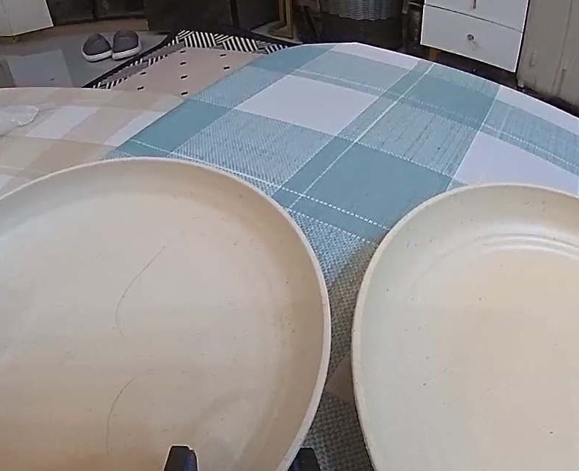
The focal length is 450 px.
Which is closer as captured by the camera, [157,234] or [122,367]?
[122,367]

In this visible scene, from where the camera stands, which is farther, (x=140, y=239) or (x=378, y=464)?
(x=140, y=239)

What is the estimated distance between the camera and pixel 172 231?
201 mm

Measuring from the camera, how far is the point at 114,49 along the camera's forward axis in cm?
192.9

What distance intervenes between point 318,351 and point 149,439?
0.064 m

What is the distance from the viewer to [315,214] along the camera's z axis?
223 mm

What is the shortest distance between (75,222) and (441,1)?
170.6 centimetres

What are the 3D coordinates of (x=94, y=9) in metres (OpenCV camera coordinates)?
(-1.127, -1.500, 2.385)

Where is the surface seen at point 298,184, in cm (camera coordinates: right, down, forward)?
(0.5, -2.8, 24.2)

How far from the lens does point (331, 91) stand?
333mm

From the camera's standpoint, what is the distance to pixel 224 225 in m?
0.200

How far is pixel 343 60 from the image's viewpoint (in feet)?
1.272

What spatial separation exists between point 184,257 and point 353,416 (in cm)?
9.7

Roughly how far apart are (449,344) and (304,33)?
2025 millimetres

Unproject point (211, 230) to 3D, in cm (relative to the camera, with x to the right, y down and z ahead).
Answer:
(-3.4, -0.3, 19.9)

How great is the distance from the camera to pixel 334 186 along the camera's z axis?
0.787ft

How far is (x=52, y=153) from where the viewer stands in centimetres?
46.8

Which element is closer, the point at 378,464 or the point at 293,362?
the point at 378,464

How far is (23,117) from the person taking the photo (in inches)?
21.90

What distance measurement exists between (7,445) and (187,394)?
0.244ft

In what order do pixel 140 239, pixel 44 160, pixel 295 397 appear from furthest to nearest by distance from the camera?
1. pixel 44 160
2. pixel 140 239
3. pixel 295 397

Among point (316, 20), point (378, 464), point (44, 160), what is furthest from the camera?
point (316, 20)

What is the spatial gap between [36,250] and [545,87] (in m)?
1.764
